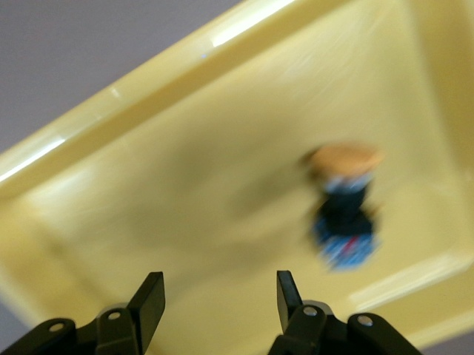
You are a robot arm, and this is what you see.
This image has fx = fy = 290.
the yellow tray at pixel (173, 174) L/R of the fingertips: left
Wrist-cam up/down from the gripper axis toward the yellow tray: up
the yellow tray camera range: 19.3 centimetres
